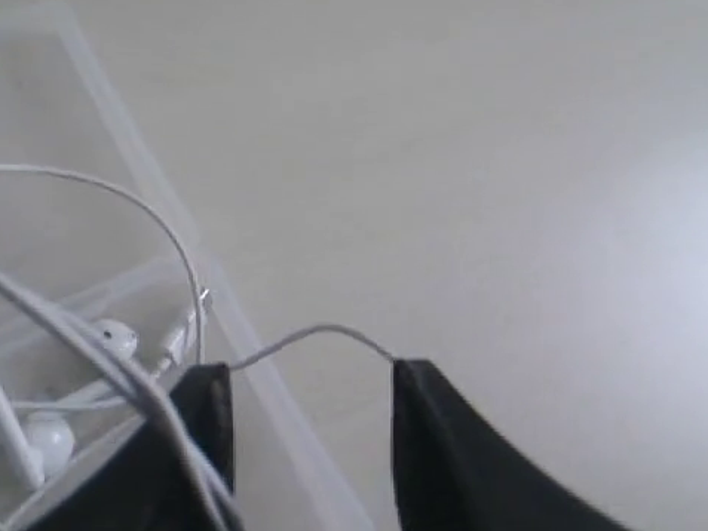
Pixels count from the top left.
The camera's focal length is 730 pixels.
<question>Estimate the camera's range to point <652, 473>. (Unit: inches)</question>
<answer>11 inches</answer>
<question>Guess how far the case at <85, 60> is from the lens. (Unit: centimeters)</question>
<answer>23 centimeters</answer>
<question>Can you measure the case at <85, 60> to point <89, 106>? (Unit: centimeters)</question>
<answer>2 centimeters</answer>
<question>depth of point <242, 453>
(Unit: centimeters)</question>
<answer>21 centimeters</answer>
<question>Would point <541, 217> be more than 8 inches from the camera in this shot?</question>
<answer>yes</answer>
